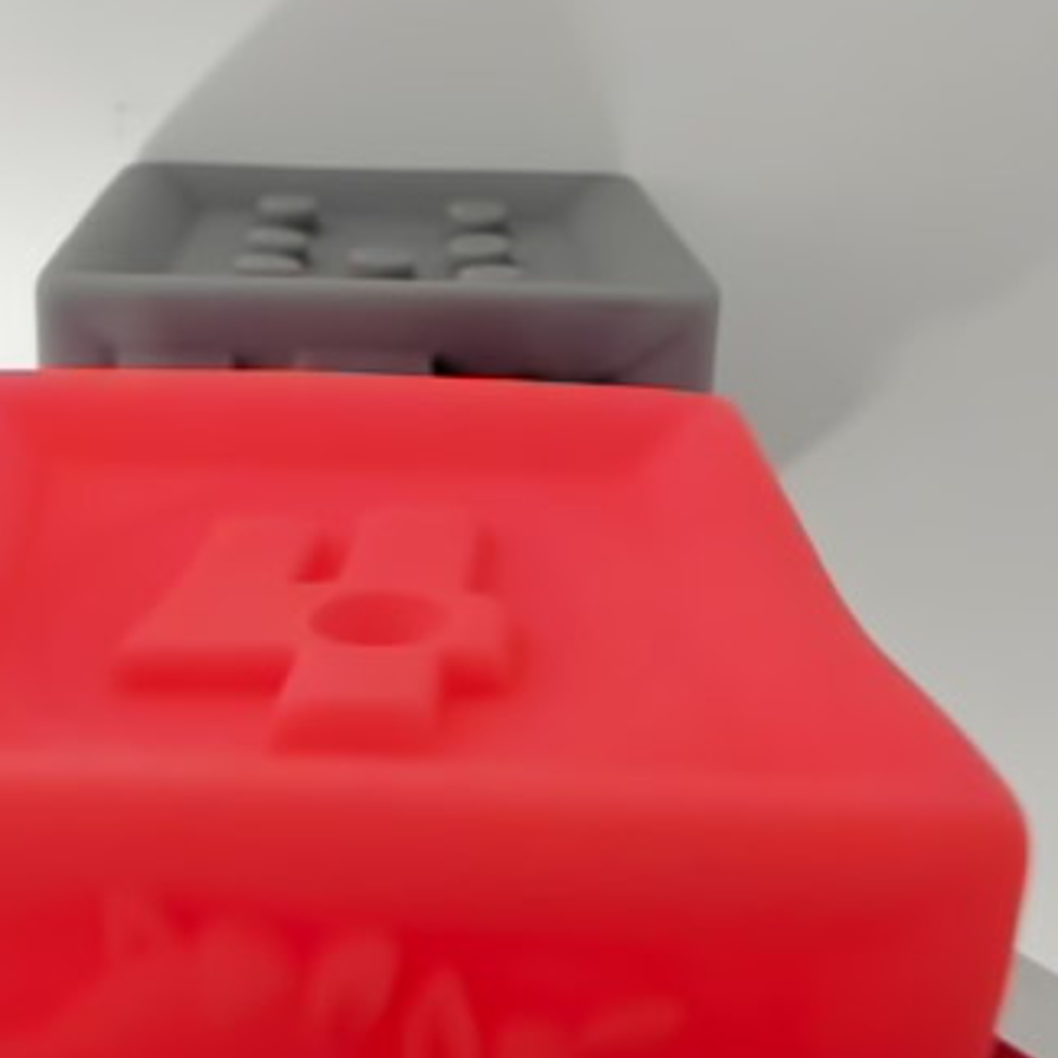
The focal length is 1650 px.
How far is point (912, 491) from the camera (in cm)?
19.1
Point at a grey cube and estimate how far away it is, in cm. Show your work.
Pixel: (197, 266)
Edges: (54, 259), (713, 283)
Size in the image = sqrt((713 - 54)^2 + (283 - 259)^2) = 659 px
Physical size: about 5.4 cm
Depth = focal length * physical size / size in the image = 1650 * 5.4 / 659 = 13.5 cm
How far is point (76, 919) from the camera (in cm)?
7.1
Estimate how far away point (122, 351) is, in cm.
13.4
